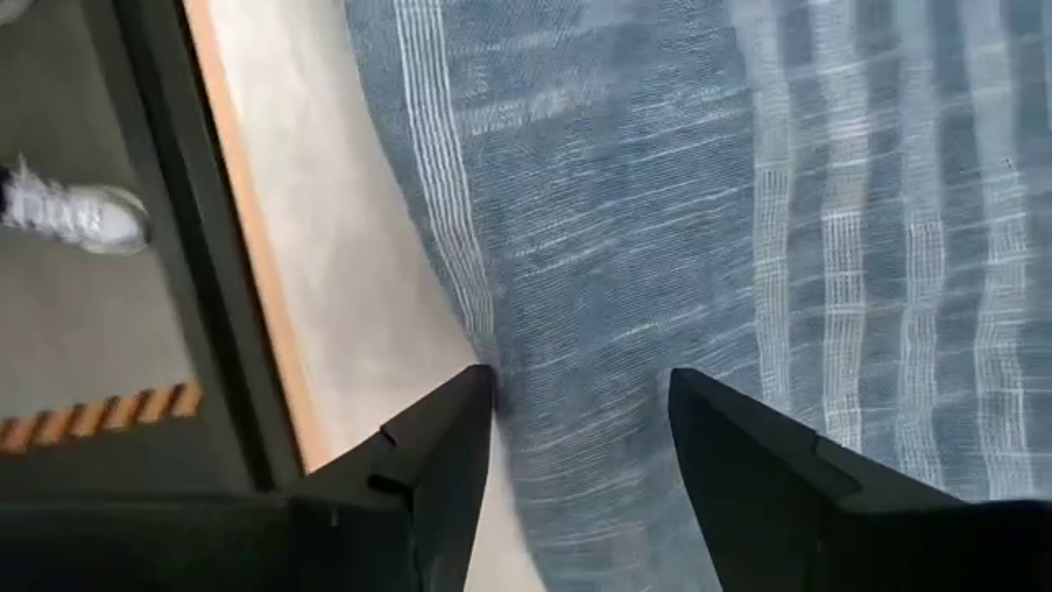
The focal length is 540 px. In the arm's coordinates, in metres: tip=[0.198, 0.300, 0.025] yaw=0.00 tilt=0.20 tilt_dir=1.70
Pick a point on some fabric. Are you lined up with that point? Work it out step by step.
Fabric: at (725, 181)
Going straight down, the gripper lands at: (578, 381)
Offset right in the picture ≈ 0.033 m
Offset up in the picture ≈ 0.042 m
Picture right, in the arm's axes = (cos(yaw), sin(yaw)) = (cos(0.00), sin(0.00)) = (1.000, 0.000)
Picture up, in the arm's axes = (-sin(yaw), cos(yaw)) = (0.000, 1.000)
Move = offset right * picture right + offset up * picture up = 0.033 * (1.000, 0.000) + 0.042 * (0.000, 1.000) = (0.033, 0.042) m
New position = tip + move = (0.198, 0.300) + (0.033, 0.042) = (0.231, 0.342) m
Distance to move = sqrt(0.033^2 + 0.042^2) = 0.053 m
Lined up (within 0.02 m)? 0.053 >= 0.02, so no
